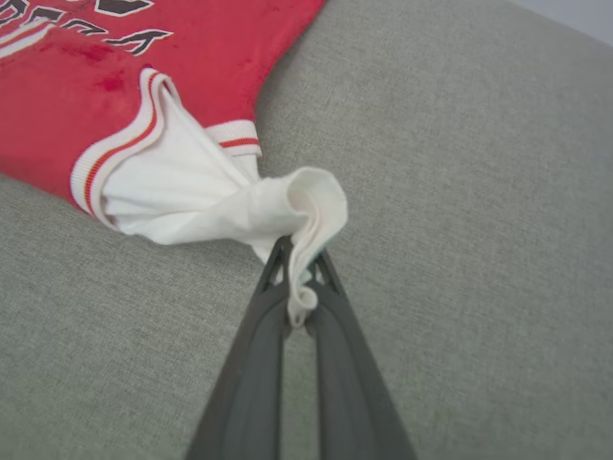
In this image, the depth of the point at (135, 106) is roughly 13cm.
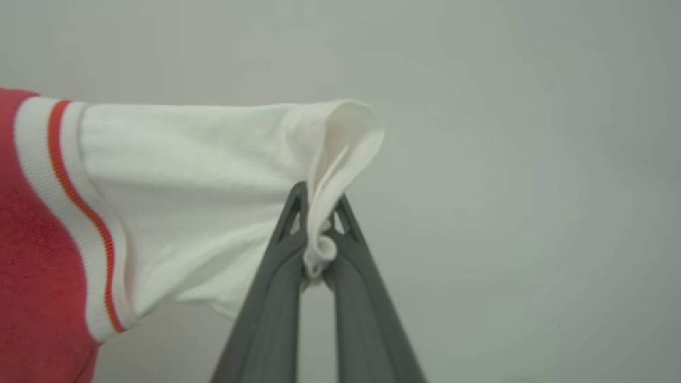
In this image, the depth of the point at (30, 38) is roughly 28cm.
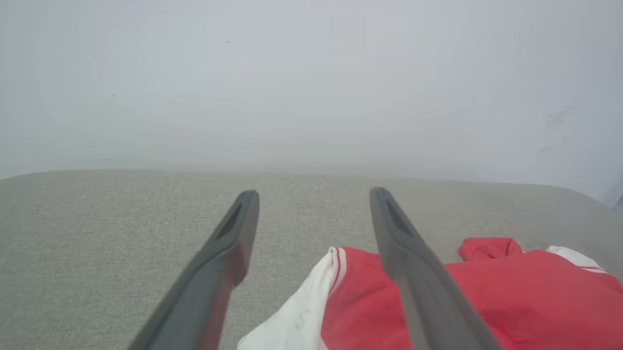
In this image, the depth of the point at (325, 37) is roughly 53cm.
